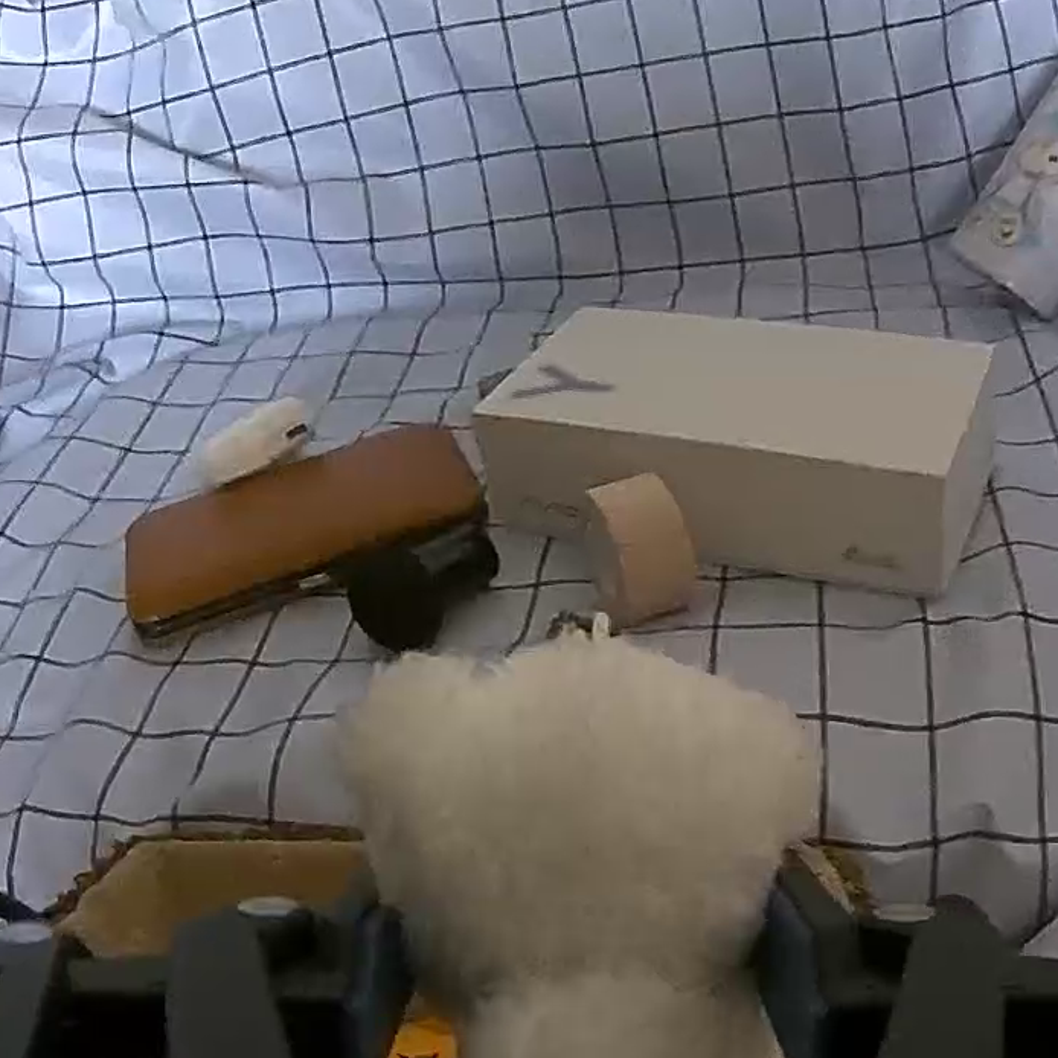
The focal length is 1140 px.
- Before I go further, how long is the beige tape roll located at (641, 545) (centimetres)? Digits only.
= 4.7
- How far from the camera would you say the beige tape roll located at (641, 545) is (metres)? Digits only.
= 0.367
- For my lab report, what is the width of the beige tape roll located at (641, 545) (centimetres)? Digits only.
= 3.3
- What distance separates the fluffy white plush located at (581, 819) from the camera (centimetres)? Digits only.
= 10.9
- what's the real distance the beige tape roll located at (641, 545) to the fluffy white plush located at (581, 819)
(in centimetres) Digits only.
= 26.0
